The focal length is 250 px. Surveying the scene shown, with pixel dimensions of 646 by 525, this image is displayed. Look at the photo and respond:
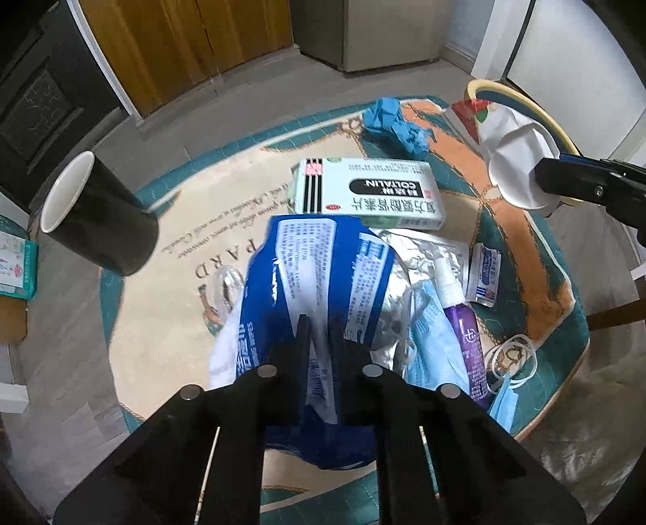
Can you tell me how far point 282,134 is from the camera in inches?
9.89

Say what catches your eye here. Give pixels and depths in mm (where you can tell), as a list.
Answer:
- mat [521,250]: 196 mm
- purple spray bottle [464,323]: 150 mm
- small sachet [485,275]: 184 mm
- white COLTALIN box [368,194]: 197 mm
- black cup [97,210]

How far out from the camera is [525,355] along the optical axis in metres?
0.16

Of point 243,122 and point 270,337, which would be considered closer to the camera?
point 270,337

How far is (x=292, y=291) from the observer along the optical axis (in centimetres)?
13.3

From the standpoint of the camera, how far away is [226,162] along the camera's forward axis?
0.793ft

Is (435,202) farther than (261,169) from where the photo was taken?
No

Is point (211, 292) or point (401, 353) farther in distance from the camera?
point (211, 292)

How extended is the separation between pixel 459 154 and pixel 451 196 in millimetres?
69

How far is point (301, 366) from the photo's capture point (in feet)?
0.28

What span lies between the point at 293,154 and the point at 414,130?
0.417 feet

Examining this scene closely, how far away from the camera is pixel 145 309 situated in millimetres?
194

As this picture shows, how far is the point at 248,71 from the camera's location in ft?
2.14

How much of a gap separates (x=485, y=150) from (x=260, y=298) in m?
0.15

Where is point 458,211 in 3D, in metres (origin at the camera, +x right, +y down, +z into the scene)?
(0.138, -0.054, 0.216)

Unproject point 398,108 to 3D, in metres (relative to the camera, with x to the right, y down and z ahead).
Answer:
(0.078, -0.155, 0.203)

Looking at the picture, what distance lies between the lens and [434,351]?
0.451ft

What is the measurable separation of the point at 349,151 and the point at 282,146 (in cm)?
7.3
